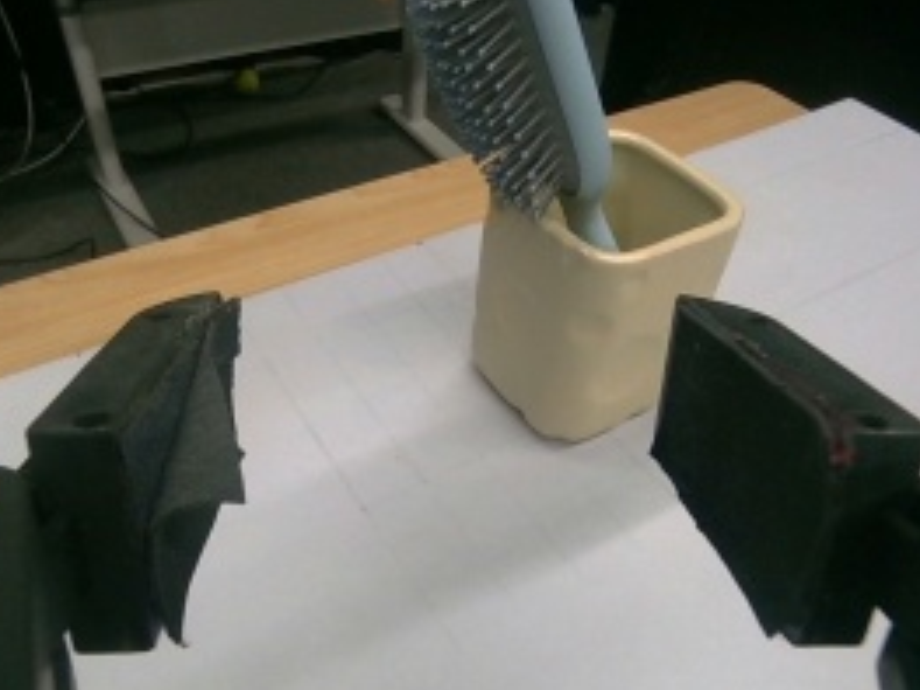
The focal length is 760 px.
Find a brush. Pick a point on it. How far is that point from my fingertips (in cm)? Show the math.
Where the fingertips would meet: at (443, 367), depth: about 10.8 cm
Brush: at (494, 26), depth: about 23.4 cm
Ahead = object depth - fingertip depth = 23.4 - 10.8 = 12.6 cm
Right of the fingertips: about 2.1 cm
Down from the fingertips: about -11.1 cm
Straight-line distance = sqrt(ahead^2 + right^2 + down^2) = sqrt(12.6^2 + 2.1^2 + (-11.1)^2) = 16.9 cm
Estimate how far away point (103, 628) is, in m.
0.08
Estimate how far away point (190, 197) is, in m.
1.66
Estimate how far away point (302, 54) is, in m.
2.05
